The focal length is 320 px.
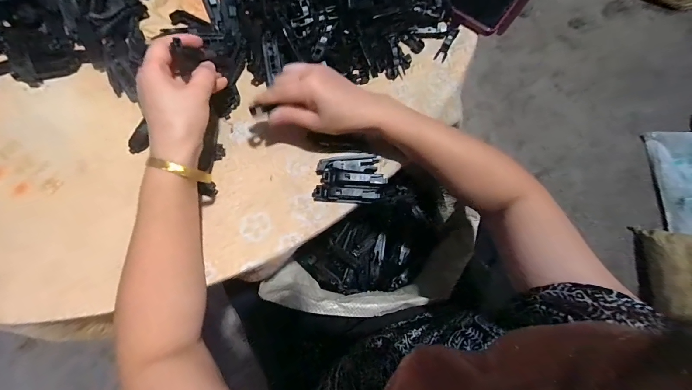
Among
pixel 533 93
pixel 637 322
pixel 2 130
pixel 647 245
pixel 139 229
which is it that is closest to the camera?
pixel 637 322

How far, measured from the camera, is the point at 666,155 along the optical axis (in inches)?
49.99

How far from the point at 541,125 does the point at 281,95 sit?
146.6cm

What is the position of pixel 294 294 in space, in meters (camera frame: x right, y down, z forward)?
(-0.078, 0.151, 0.491)

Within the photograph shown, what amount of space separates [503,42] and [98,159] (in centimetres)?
144.2

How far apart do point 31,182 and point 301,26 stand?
364 mm

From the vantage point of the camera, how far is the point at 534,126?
4.822ft

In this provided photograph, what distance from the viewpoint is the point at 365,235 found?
642 mm

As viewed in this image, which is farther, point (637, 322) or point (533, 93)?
point (533, 93)

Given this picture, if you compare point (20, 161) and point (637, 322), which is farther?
point (20, 161)

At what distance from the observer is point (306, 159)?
15.51 inches

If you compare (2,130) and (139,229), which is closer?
(139,229)

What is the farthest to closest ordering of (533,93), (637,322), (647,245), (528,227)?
(533,93), (647,245), (528,227), (637,322)

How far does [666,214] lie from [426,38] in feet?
4.628

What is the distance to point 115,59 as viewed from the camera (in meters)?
0.397

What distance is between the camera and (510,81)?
136.4 centimetres

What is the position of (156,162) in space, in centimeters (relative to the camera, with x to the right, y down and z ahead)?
(-16.7, -2.9, 28.5)

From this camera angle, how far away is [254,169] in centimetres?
39.1

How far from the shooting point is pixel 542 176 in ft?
5.310

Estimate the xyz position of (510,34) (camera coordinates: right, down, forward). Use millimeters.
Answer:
(661, -644, 1298)

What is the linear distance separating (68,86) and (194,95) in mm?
245

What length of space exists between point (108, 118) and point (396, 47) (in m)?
0.373

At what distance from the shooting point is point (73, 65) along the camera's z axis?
409 mm
